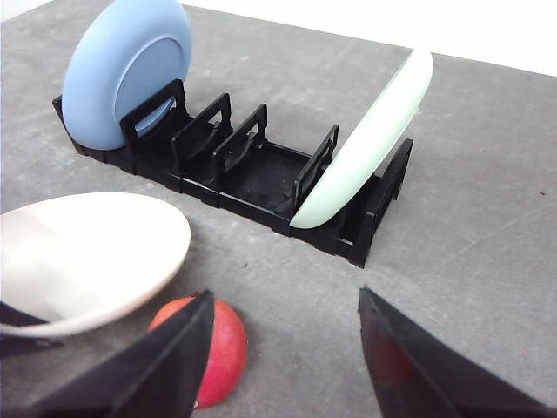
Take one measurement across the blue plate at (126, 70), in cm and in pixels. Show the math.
Real size ≈ 9.9 cm
Opposite edges: (85, 32), (152, 95)
Apparent size = sqrt((152 - 85)^2 + (95 - 32)^2) = 92 px
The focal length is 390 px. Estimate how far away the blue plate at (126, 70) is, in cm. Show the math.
Distance from the camera = focal length * real size / apparent size = 390 * 9.9 / 92 = 42.0 cm
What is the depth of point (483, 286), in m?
0.372
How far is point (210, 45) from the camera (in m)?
0.706
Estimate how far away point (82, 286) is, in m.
0.365
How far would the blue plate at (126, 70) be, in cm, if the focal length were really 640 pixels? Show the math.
Distance from the camera = focal length * real size / apparent size = 640 * 9.9 / 92 = 68.9 cm
